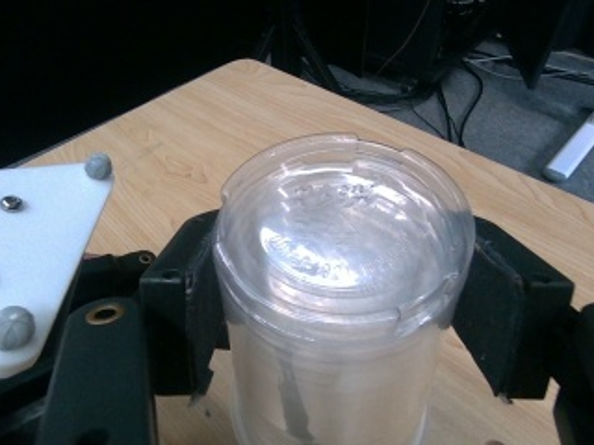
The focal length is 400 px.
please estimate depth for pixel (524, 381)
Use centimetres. 7.6
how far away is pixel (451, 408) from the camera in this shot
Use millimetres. 232
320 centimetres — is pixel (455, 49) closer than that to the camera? Yes
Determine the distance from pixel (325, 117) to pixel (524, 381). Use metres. 0.389
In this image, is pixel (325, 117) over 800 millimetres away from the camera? No
